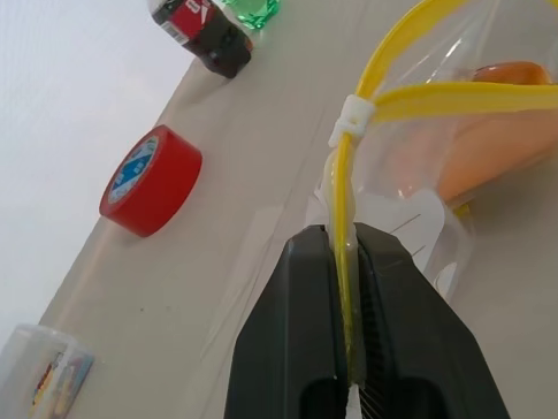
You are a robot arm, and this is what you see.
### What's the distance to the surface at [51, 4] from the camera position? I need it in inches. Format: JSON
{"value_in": 27}

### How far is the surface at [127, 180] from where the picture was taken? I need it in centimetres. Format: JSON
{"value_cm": 45}

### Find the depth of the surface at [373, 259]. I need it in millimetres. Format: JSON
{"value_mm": 76}

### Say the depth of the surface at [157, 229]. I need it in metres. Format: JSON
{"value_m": 0.44}

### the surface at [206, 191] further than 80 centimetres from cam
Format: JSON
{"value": false}

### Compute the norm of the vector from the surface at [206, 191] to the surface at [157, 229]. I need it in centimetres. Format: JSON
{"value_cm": 7}

